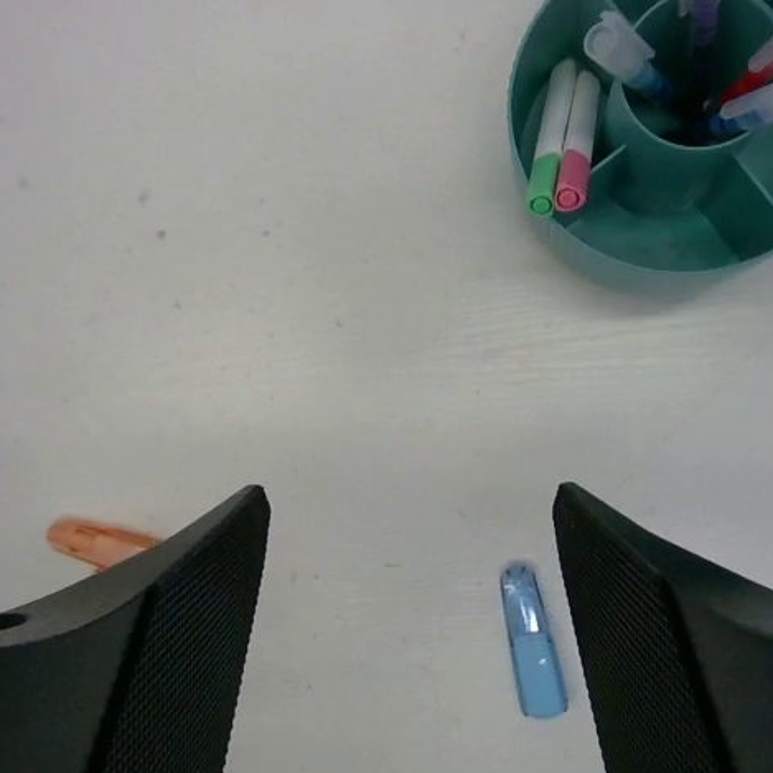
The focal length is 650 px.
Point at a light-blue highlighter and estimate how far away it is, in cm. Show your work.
Location: (536, 661)
Edges: (518, 560), (545, 718)
Apparent size = √((545 − 518)² + (718 − 560)²) = 160 px
True size ≈ 8.9 cm
Depth = focal length × true size / apparent size = 650 × 8.9 / 160 = 36.2 cm
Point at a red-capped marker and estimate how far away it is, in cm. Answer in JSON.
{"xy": [574, 172], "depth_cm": 25.9}
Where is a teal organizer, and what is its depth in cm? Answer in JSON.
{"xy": [653, 254], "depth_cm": 33.7}
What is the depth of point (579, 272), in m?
0.355
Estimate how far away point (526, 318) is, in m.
0.371
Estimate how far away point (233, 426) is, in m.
0.402
